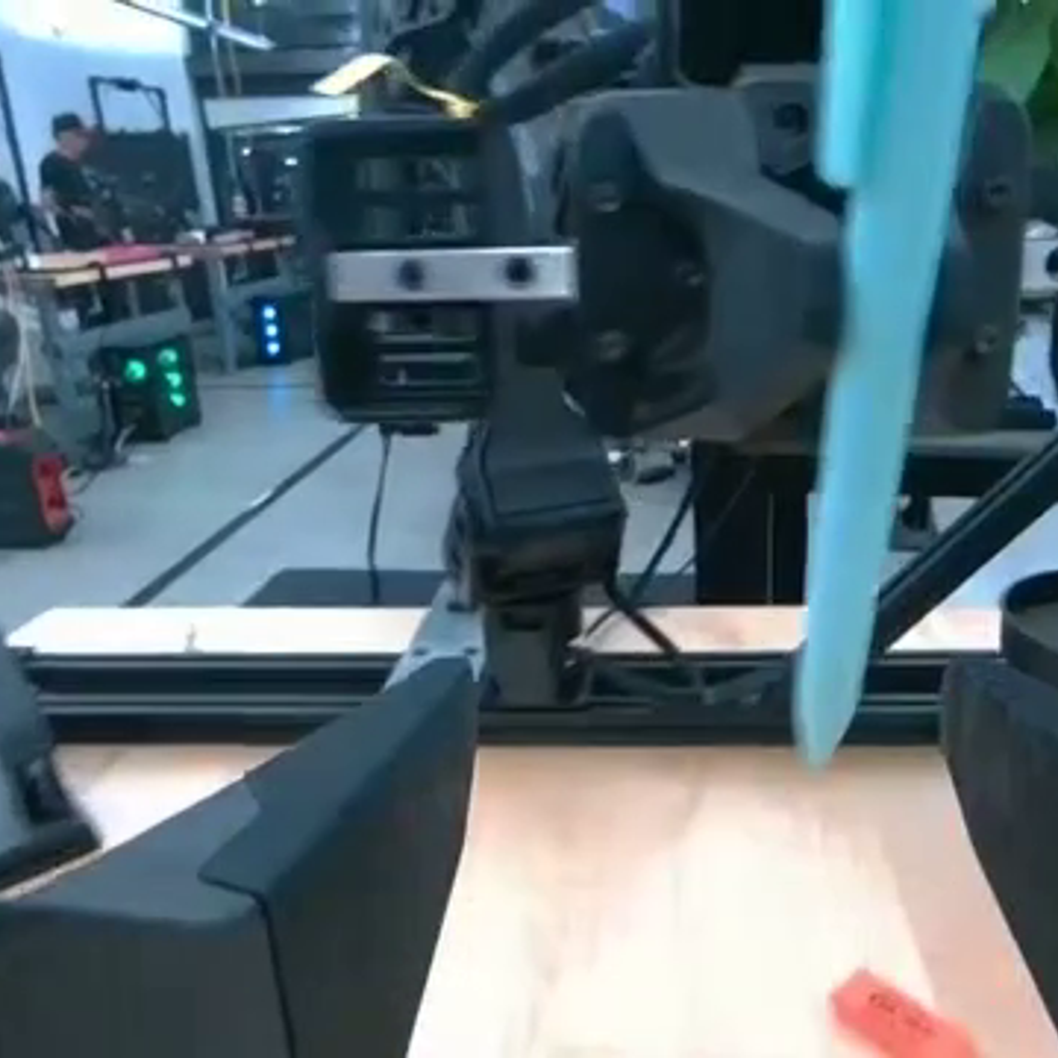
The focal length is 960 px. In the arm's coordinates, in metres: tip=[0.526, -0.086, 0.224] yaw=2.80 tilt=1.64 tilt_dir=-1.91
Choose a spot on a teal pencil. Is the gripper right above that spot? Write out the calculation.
Teal pencil: pixel (880, 324)
Where the gripper would land: below the image
Error right in the image ~ 0.019 m
Error up in the image ~ 0.007 m
Image right, in the arm's axes = (cos(yaw), sin(yaw)) = (cos(2.80), sin(2.80)) = (-0.942, 0.335)
Image up, in the arm's axes = (-sin(yaw), cos(yaw)) = (-0.335, -0.942)
Move = error right * image right + error up * image up = 0.019 * (-0.942, 0.335) + 0.007 * (-0.335, -0.942) = (-0.020, 0.000) m
Goal = tip + move = (0.526, -0.086) + (-0.020, 0.000) = (0.506, -0.086) m
Distance to move = sqrt((-0.020)**2 + 0.000**2) = 0.02000 m
Lined up (within 0.02 m)? 0.02000 >= 0.02, so no
